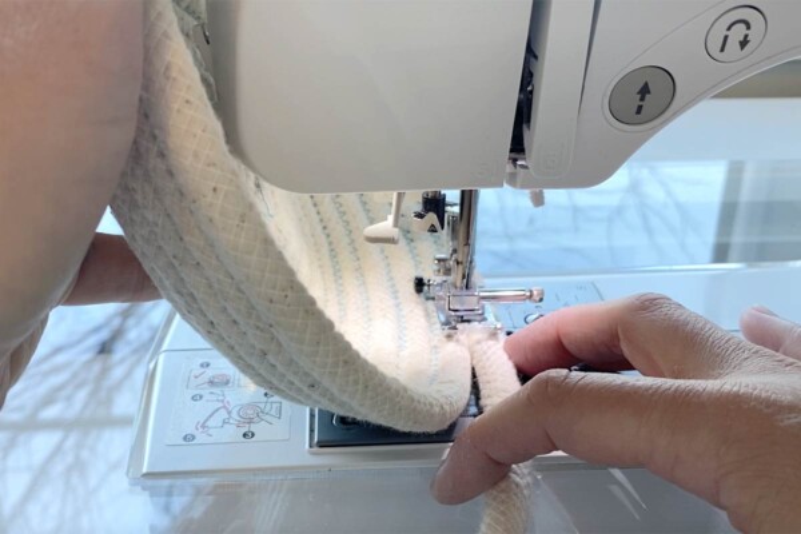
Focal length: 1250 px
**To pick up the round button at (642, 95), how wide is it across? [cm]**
1.7

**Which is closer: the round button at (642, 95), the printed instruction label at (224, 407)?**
round button

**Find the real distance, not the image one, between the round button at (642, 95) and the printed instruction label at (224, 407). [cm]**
14.7

